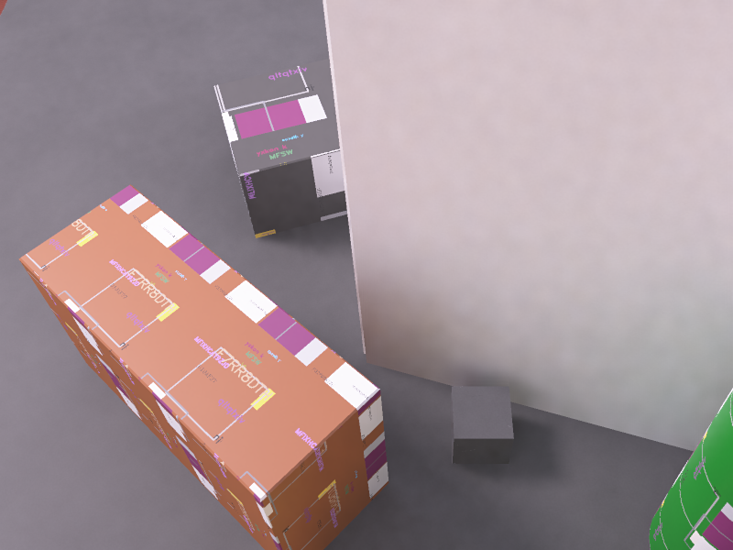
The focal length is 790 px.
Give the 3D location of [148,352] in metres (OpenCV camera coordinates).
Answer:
(-0.090, 0.032, 0.326)

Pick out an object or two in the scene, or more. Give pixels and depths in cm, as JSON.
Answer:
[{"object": "box", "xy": [217, 372], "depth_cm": 31.8}]

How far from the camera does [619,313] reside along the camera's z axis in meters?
0.32

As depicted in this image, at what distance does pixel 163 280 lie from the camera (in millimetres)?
348

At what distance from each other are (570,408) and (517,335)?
6.1 cm

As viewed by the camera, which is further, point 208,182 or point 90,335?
point 208,182

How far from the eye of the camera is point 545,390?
0.39m

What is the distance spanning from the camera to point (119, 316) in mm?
338

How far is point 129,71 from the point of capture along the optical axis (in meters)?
0.59

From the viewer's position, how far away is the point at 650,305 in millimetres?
312

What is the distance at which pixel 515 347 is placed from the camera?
0.37 m

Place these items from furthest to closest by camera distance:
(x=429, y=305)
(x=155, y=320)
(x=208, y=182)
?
(x=208, y=182) → (x=429, y=305) → (x=155, y=320)

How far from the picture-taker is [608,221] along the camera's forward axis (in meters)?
0.28

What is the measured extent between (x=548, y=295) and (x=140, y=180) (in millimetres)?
305

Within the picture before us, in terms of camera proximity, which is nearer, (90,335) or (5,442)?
(90,335)

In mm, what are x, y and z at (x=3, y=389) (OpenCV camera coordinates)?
(-197, 62, 429)

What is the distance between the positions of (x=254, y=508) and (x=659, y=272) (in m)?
0.18

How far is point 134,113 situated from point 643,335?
392mm
